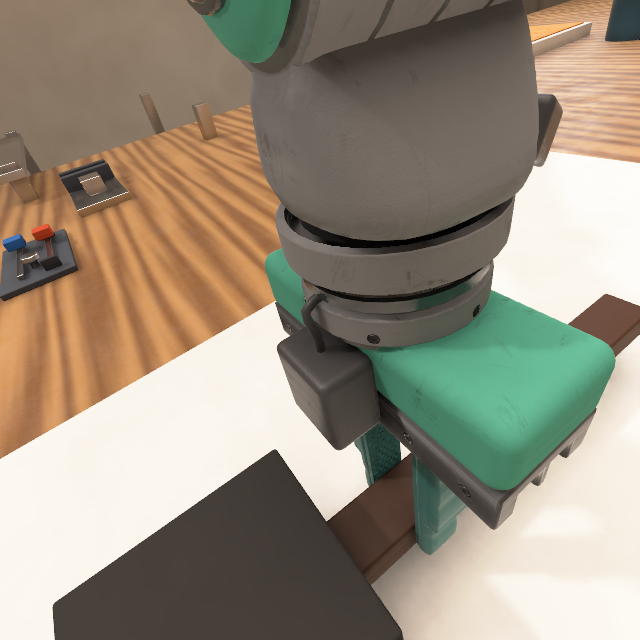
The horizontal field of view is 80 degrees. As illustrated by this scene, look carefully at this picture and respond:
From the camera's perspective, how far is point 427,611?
0.775 feet

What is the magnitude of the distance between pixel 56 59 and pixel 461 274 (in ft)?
10.23

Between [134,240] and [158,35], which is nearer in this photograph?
[134,240]

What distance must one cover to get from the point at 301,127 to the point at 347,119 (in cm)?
1.0

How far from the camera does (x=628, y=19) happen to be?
133.0 centimetres

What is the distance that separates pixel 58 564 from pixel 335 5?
397 millimetres

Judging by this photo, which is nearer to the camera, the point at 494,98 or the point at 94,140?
the point at 494,98

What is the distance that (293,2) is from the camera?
2.49 inches

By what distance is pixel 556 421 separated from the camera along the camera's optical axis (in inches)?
3.67

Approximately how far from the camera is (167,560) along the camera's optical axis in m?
0.19

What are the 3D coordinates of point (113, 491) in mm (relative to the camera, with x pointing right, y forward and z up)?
(-183, 339, -152)

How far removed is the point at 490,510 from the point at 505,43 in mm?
117

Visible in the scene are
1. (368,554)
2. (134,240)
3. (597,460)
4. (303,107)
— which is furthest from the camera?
(134,240)

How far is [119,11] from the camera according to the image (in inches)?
91.99

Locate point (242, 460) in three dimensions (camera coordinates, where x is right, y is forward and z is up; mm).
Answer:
(-69, 340, -125)

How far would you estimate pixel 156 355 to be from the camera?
1.596ft

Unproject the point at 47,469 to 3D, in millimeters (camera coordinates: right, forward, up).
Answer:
(-264, 370, -145)

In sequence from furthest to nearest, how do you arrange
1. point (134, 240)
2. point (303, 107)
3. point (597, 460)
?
point (134, 240)
point (597, 460)
point (303, 107)

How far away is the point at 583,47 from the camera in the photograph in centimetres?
141.1

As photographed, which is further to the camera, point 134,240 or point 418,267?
point 134,240

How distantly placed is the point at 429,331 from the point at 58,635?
0.719 feet

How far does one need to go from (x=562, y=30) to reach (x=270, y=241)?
1.65 meters

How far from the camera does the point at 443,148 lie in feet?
0.26
